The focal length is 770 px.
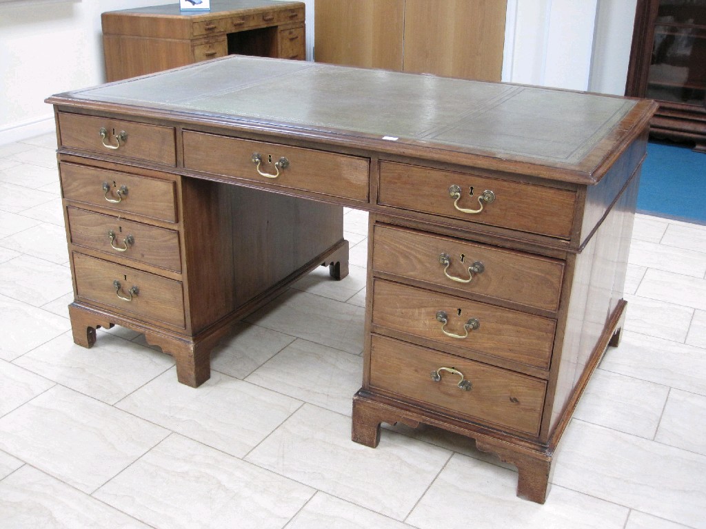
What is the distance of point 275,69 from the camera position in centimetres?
258

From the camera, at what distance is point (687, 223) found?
3693mm

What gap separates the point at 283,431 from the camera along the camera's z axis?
2139 mm

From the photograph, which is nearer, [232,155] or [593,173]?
[593,173]

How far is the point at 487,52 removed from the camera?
5.36m

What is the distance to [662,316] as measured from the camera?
9.22 ft

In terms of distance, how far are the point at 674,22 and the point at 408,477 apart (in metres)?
3.97

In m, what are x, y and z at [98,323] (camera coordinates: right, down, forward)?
(-0.82, 0.19, 2.47)

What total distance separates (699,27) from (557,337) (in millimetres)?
3833

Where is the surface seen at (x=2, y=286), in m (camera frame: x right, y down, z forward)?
(-1.35, 0.09, 2.97)

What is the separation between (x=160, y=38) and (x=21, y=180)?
4.62ft

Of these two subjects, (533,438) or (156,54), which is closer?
(533,438)

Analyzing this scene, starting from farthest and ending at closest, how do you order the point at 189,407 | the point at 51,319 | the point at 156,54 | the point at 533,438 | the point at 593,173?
the point at 156,54
the point at 51,319
the point at 189,407
the point at 533,438
the point at 593,173

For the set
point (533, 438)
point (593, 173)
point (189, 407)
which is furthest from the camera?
point (189, 407)

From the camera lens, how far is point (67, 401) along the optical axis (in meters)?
2.26

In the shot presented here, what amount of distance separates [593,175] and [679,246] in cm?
210

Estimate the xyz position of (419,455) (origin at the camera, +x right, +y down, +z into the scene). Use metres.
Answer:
(0.18, 0.51, 2.05)

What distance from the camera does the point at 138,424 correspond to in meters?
2.16

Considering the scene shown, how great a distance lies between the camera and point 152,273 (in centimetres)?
228

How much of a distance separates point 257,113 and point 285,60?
0.80 m

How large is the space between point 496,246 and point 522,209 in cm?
12

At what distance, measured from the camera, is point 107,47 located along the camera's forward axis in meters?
5.27
